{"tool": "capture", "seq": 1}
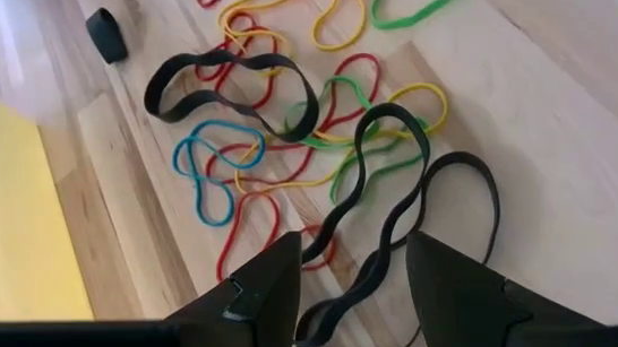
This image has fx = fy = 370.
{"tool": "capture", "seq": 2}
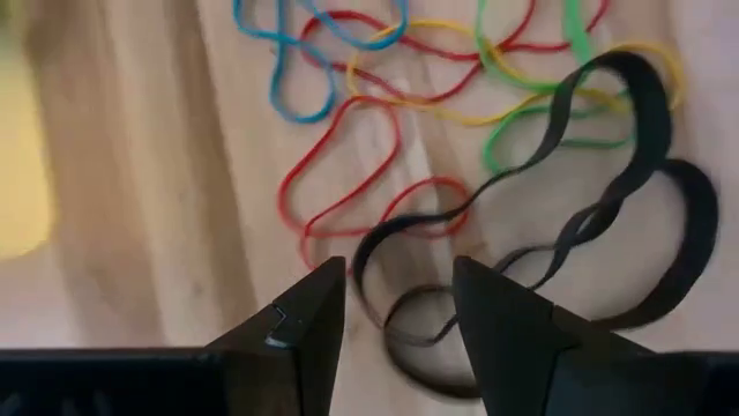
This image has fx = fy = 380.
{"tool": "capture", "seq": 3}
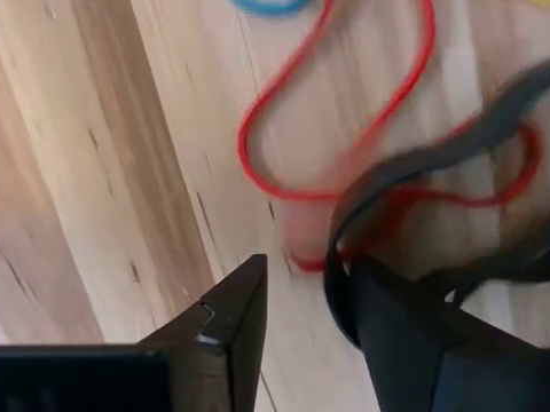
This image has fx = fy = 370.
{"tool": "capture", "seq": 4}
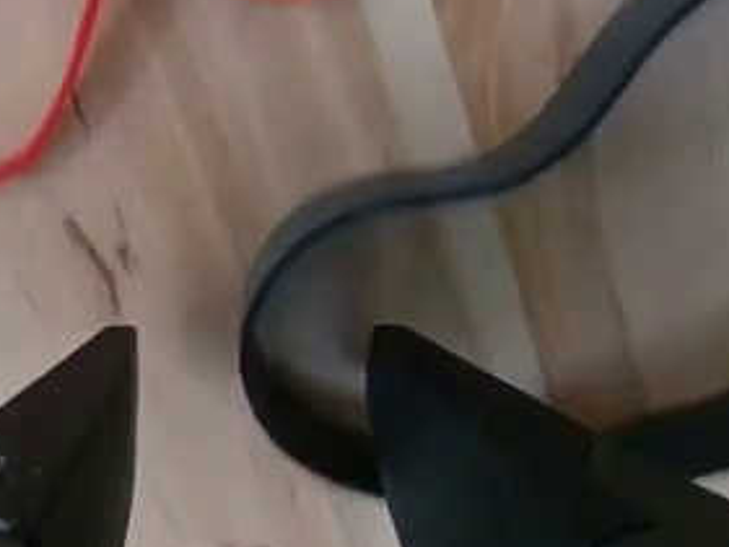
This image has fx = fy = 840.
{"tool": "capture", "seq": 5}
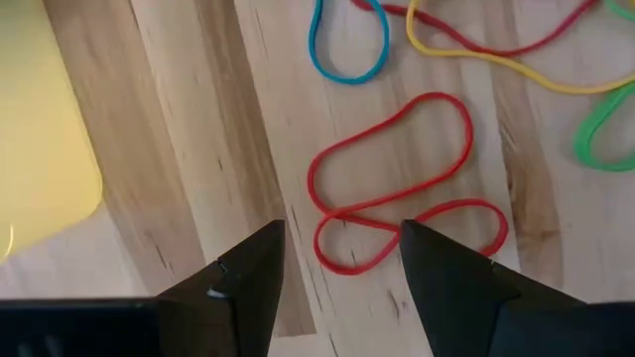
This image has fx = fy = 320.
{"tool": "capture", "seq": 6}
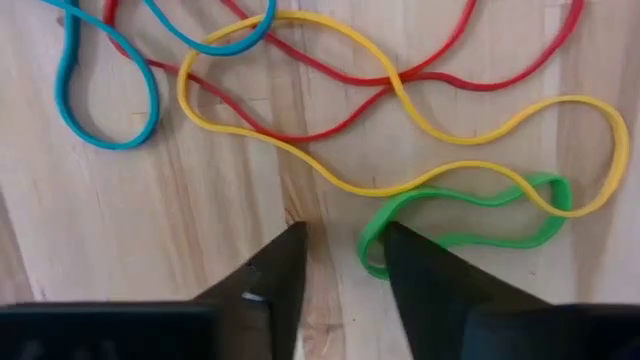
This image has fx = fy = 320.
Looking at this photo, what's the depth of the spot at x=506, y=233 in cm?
It's about 10.5 centimeters away.

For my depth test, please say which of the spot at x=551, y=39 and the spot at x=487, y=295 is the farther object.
Probably the spot at x=551, y=39.

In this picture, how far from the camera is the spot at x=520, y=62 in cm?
Estimated at 9.4 centimeters.

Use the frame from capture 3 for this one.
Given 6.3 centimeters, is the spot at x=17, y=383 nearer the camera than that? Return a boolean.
True

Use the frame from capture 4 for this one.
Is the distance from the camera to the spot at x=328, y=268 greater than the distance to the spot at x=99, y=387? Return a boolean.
True

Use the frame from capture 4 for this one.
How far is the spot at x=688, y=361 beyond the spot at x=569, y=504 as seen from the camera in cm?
Depth difference is 5.1 centimeters.

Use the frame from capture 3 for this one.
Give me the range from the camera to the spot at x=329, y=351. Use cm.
Depth: 11.4 centimeters.

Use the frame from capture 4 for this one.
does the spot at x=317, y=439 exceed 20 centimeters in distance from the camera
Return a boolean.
False

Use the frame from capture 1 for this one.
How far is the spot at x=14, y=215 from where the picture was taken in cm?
About 26.2 centimeters.

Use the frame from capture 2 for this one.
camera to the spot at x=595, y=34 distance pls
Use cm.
Depth: 15.7 centimeters.

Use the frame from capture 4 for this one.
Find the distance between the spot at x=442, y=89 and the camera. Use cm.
It's about 10.2 centimeters away.

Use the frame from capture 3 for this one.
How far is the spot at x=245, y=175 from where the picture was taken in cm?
10.5 centimeters or so.

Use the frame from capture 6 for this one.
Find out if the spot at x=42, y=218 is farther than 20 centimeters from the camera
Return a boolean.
False

